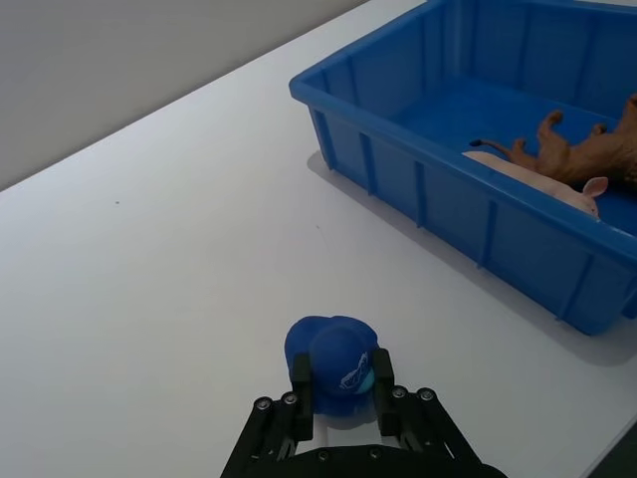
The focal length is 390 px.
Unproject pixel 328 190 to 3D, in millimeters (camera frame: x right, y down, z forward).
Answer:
(7, -32, 295)

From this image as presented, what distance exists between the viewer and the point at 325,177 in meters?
0.306

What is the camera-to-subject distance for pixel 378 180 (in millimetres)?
262

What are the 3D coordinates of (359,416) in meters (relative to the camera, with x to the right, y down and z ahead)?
(0.019, 0.086, 0.183)

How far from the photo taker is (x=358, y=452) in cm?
12.1

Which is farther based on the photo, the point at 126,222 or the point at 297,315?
the point at 126,222

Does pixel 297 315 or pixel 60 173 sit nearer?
pixel 297 315

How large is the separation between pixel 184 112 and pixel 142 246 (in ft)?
0.674

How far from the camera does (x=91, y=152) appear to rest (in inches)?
16.84

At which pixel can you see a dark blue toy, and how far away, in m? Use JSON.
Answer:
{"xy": [332, 357], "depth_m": 0.167}

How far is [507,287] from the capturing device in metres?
0.209

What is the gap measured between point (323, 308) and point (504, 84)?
0.245 m

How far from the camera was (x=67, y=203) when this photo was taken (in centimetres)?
36.6

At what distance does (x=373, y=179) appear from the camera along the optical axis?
265 millimetres

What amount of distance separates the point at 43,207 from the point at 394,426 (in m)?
0.379

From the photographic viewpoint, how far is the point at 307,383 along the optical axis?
0.160 m

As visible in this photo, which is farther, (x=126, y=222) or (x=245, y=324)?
(x=126, y=222)

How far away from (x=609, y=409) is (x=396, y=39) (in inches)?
10.62
